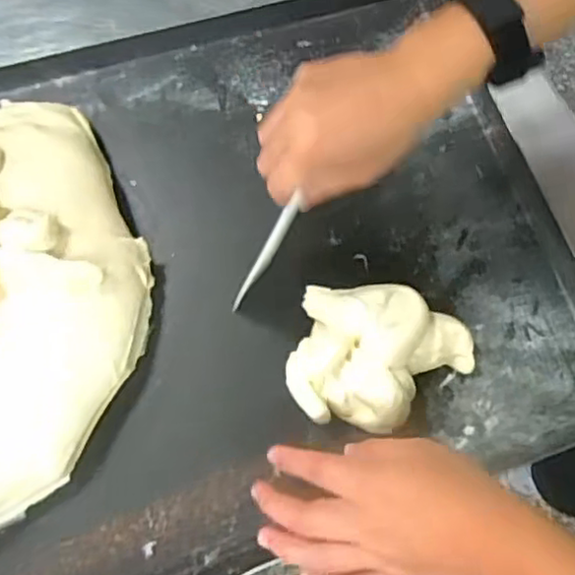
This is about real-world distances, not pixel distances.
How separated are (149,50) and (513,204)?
317mm

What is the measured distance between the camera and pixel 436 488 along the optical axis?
1.126 feet

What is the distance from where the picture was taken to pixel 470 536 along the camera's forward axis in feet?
1.08

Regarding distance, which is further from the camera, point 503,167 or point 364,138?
point 503,167

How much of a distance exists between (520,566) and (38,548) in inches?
10.95

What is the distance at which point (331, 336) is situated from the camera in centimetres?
41.7

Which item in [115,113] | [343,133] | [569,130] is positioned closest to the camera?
[343,133]

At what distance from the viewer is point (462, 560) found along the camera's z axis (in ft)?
1.09

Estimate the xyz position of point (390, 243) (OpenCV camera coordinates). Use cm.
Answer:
(7.6, -3.3, 46.4)

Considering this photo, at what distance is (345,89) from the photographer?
0.35 meters

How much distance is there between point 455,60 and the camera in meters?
0.33

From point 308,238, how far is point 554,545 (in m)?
0.24

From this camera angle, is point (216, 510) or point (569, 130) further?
point (569, 130)

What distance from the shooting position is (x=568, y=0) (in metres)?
0.31

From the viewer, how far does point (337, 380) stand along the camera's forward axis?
16.00 inches

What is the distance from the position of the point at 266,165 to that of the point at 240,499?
0.678 feet

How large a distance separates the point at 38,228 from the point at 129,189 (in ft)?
0.31

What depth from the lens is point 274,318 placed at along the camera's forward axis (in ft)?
1.51

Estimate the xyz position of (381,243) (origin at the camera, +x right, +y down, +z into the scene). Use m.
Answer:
(0.070, -0.033, 0.464)

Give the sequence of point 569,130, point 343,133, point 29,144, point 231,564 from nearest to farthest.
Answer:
point 343,133, point 231,564, point 29,144, point 569,130

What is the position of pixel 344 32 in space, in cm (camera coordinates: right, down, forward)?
(4.9, -21.8, 52.3)

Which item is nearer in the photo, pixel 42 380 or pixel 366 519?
pixel 366 519

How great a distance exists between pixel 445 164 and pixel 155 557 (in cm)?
32.3
